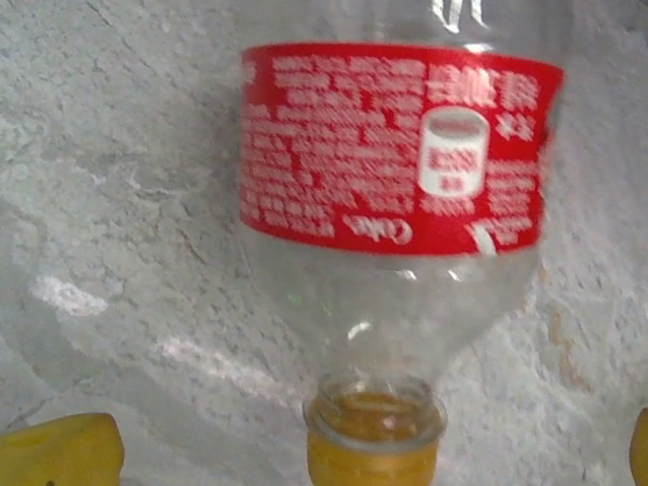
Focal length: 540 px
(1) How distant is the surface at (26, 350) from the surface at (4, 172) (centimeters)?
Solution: 4.5
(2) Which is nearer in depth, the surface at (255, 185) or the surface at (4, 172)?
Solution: surface at (255, 185)
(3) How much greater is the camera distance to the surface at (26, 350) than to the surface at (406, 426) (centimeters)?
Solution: 3.2
